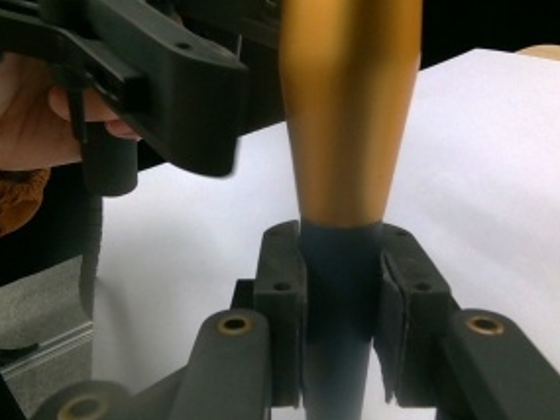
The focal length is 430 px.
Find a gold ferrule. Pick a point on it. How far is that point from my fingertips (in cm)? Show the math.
Where the fingertips would meet: pixel (329, 255), depth ≈ 11.2 cm
Gold ferrule: pixel (350, 36), depth ≈ 5.8 cm
Forward = object depth - fingertip depth = 5.8 - 11.2 = -5.4 cm
Right of the fingertips ≈ -0.1 cm
Down from the fingertips ≈ -3.3 cm
Total distance = √(forward² + right² + down²) = √((-5.4)² + (-0.1)² + (-3.3)²) = 6.3 cm
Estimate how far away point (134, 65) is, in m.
0.083
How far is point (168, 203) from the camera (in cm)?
39.5
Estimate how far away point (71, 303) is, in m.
1.357
